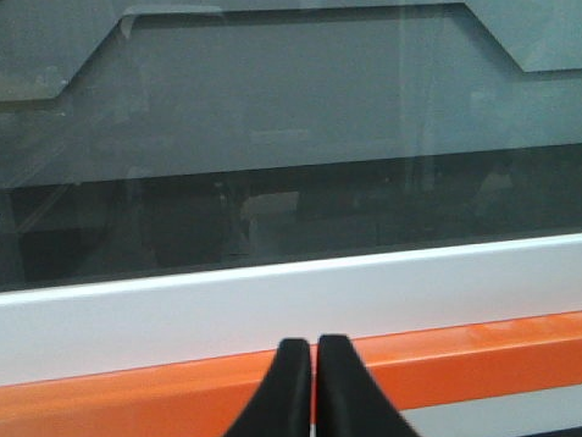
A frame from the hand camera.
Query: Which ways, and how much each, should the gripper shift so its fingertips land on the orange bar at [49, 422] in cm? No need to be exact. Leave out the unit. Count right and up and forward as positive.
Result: -10, -8, +8
